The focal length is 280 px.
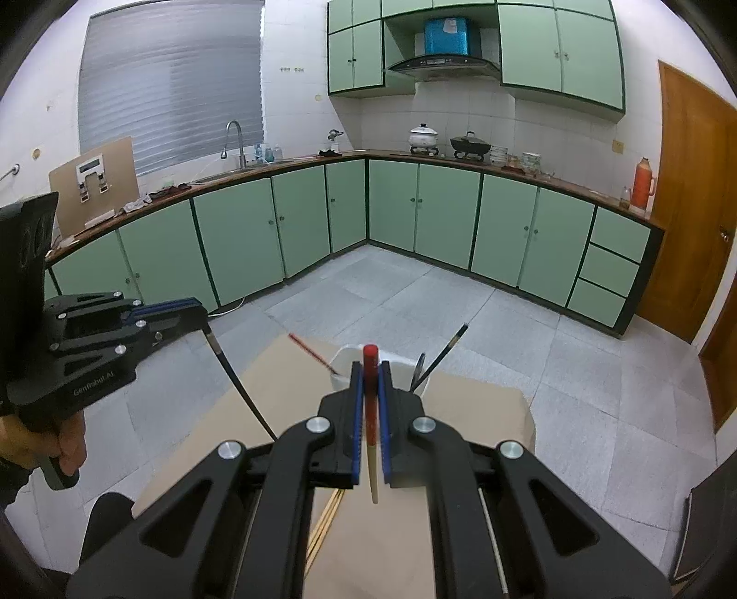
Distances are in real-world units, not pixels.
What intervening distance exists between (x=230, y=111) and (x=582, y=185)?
102.58 inches

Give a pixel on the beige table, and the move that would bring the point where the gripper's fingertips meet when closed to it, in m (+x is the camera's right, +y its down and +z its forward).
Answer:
[286, 383], offset (-0.173, 0.129, 0.418)

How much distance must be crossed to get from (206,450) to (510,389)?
1.995 feet

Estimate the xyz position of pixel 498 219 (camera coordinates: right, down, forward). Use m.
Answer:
(0.802, -0.517, 1.595)

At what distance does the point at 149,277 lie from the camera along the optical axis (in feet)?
3.75

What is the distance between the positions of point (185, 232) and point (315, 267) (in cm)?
102.9

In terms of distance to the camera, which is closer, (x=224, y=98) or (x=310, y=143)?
(x=224, y=98)

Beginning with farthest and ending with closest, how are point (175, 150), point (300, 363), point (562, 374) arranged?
point (175, 150)
point (562, 374)
point (300, 363)

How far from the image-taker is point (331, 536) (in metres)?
0.30

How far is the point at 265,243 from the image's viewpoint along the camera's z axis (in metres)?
1.63

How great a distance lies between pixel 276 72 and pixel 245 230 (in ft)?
4.66

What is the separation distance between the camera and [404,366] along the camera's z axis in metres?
0.44

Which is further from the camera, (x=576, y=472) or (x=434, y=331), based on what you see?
(x=434, y=331)

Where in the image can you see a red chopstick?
(311, 353)

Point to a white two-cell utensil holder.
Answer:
[346, 357]

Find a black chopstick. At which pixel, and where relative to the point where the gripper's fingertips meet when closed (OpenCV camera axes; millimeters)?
(442,353), offset (105, 38, 270)

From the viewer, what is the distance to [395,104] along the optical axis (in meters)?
2.14

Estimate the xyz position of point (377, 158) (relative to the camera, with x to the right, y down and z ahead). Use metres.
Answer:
(0.056, -1.099, 1.970)

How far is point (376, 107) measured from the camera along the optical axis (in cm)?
228.0

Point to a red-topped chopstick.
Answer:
[370,410]

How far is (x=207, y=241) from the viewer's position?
52.98 inches

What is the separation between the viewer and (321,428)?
74 mm
